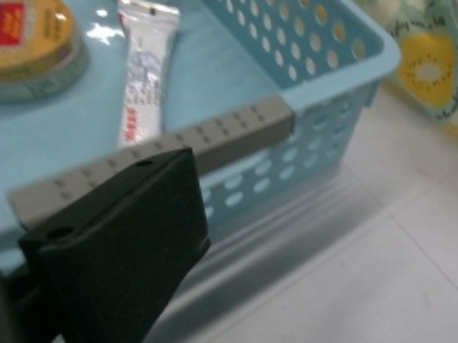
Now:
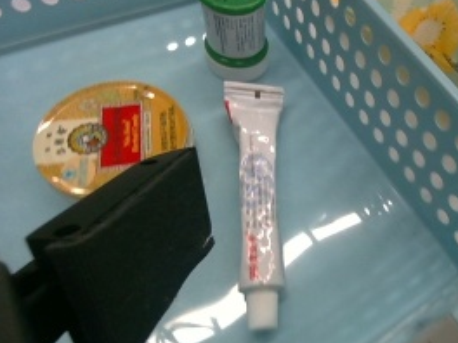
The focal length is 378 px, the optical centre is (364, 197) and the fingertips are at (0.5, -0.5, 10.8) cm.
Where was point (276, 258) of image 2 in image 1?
[156, 129]
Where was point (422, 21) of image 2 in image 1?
out of view
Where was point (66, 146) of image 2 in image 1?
out of view
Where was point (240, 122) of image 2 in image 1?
[131, 29]
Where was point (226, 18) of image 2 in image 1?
out of view
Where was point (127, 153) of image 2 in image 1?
[6, 36]
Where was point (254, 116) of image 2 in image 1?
[147, 28]
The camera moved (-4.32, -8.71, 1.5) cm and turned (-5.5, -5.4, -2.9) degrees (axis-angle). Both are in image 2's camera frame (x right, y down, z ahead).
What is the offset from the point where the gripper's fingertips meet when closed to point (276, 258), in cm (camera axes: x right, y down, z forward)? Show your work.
Match in image 1: (156, 129)
Lens distortion: small
Without the rotation = (156, 129) rotated by (5.5, 5.4, 2.9) degrees = (201, 85)
Parallax in y = 85 − 258 = -173 px
Pixels from centre = 85 − 197 = -112 px
Depth = (focal length × move down − pixels from centre × move ahead) / parallax = (378 × (-8.71) − (-112) × 1.5) / (-173) = (-3292.38 − (-168)) / (-173) = -3124.38 / (-173) = 18.1 cm
Right of the camera = (x − centre x) × depth / focal length = (276 − 364) × 18.1 / 378 = -4.2 cm
Down from the camera = (y − centre y) × depth / focal length = (258 − 197) × 18.1 / 378 = 2.9 cm
From the fingertips = (right, down, depth) − fingertips = (-4.2, 2.9, 18.1) − (0.5, -0.5, 10.8) = (-4.7, 3.4, 7.3) cm
If I closed now, would that point be between the fingertips? no
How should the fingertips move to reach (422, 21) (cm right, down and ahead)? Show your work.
Match in image 1: out of view, so can't triangulate
Depth ≈ 22.1 cm
Right of the camera = (x − centre x) × depth / focal length = (422 − 364) × 22.1 / 378 = 3.4 cm
Down from the camera = (y − centre y) × depth / focal length = (21 − 197) × 22.1 / 378 = -10.3 cm
From the fingertips = (right, down, depth) − fingertips = (3.4, -10.3, 22.1) − (0.5, -0.5, 10.8) = (2.9, -9.8, 11.3) cm
If I closed now, would that point be between the fingertips? no
